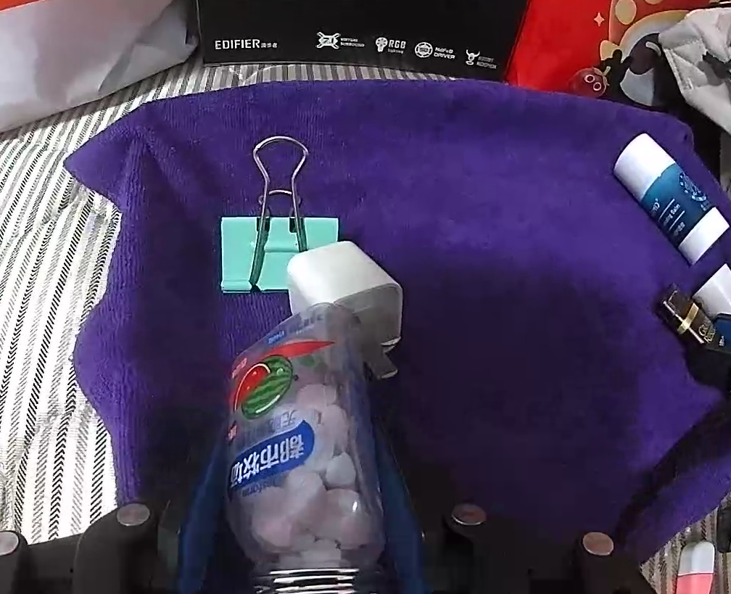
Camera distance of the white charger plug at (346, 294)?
Its depth is about 0.127 m.
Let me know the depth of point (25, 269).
It's about 0.152 m away.
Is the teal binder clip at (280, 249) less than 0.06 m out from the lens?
no
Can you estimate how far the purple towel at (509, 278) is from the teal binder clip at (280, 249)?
Estimated: 0.094 m.
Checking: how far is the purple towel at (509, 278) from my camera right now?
The camera is 0.179 m from the purple towel at (509, 278).
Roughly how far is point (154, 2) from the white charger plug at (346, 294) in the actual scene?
Straight line: 0.212 m.
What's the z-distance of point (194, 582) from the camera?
It's roughly 0.065 m from the lens.
